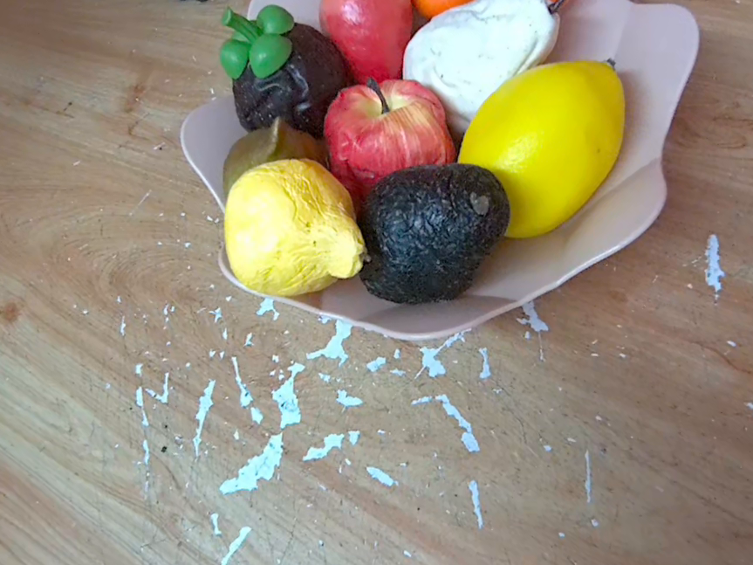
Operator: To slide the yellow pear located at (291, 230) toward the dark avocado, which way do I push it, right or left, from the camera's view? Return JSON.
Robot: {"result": "right"}
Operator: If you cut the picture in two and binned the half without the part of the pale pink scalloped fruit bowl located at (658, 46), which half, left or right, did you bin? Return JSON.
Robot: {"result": "left"}
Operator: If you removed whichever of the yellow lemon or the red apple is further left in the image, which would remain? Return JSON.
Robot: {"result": "the yellow lemon"}
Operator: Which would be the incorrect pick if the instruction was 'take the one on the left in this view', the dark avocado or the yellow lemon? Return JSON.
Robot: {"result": "the yellow lemon"}
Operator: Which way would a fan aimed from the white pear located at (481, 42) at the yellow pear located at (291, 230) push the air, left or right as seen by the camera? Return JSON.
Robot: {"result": "left"}
